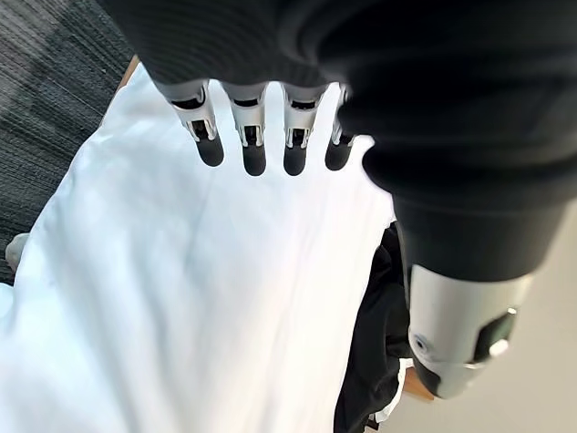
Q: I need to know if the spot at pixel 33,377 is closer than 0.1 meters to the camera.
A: No.
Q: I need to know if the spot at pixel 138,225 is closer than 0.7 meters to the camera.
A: Yes.
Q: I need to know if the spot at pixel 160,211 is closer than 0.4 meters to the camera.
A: Yes.
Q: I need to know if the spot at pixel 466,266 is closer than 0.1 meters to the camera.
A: Yes.
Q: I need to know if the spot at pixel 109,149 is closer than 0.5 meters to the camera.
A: Yes.
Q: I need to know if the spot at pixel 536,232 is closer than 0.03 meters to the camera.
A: No.
